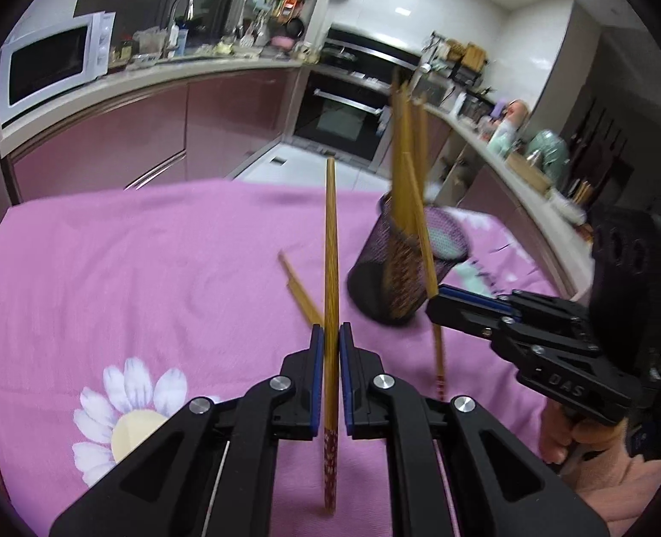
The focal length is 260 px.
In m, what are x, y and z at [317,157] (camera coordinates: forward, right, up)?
(2.065, -0.110, 0.934)

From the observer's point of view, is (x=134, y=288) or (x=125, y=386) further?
(x=134, y=288)

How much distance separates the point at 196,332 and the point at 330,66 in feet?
7.31

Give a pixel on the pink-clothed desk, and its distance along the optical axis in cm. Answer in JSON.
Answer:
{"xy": [115, 266], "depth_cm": 17.4}

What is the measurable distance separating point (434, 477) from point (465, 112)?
6.271ft

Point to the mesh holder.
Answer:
(407,270)

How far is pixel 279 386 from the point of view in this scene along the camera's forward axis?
0.07 meters

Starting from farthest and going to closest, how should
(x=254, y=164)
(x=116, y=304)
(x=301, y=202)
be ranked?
1. (x=254, y=164)
2. (x=301, y=202)
3. (x=116, y=304)

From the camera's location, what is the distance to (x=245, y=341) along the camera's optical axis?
0.18 m

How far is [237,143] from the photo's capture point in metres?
1.32

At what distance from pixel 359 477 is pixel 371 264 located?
15.7cm

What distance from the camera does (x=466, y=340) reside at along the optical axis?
23.2 centimetres

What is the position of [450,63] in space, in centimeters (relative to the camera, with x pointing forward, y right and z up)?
(159.1, 105.8, 179.3)

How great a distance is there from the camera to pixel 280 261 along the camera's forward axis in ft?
0.79

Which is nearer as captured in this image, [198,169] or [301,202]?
[301,202]

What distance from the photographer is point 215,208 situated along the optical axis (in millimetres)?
259

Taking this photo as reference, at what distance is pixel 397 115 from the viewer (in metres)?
0.18

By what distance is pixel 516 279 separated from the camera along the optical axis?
0.36m

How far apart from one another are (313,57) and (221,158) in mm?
1432
